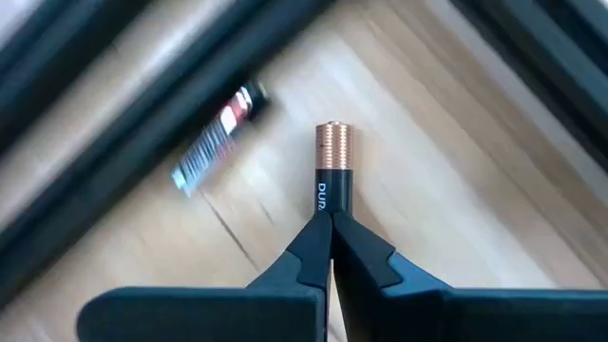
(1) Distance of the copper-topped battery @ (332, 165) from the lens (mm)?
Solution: 109 millimetres
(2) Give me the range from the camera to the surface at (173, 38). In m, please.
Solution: 0.124 metres
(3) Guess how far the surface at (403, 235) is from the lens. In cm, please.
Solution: 11.6 centimetres
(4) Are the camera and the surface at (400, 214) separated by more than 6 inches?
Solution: no
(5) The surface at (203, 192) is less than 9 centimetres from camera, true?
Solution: no
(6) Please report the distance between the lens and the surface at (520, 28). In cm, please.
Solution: 9.5 centimetres
